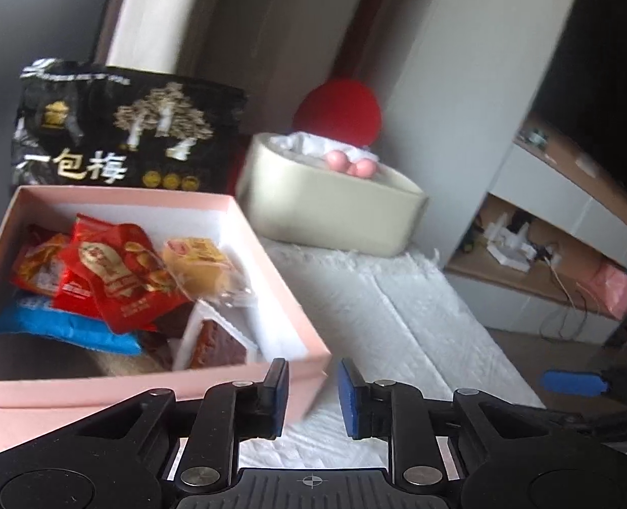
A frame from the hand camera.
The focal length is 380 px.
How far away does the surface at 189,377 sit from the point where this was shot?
Estimated at 16.1 cm.
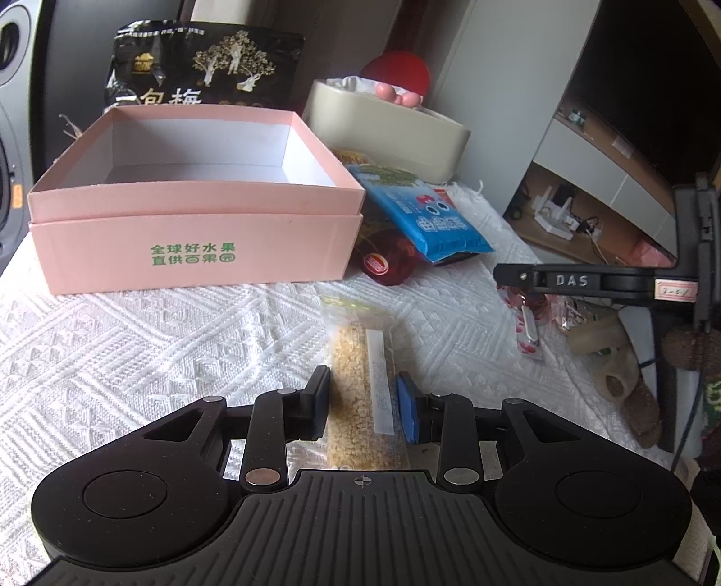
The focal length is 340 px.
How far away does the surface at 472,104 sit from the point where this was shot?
Estimated at 90.5 cm.
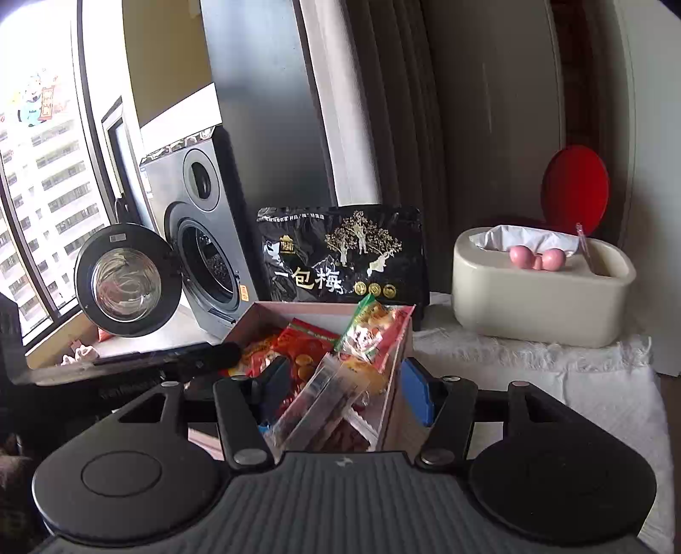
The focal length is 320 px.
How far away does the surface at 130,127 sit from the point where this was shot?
Estimated at 99.4 cm.
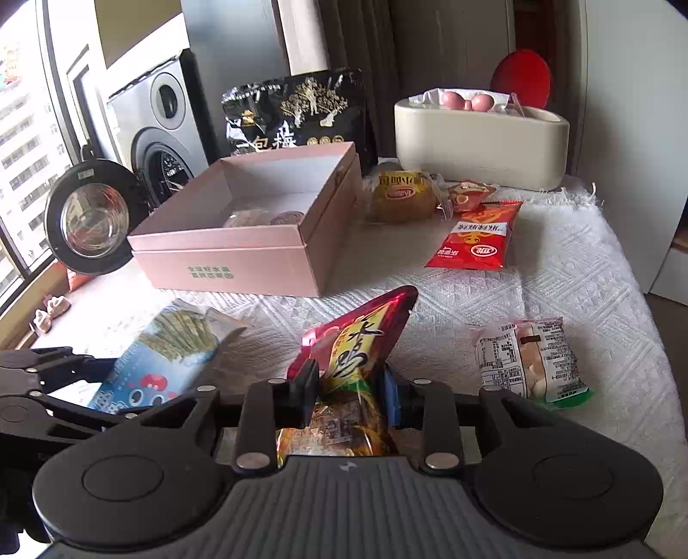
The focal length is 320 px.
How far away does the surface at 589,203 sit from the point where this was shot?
Estimated at 31.4 cm.
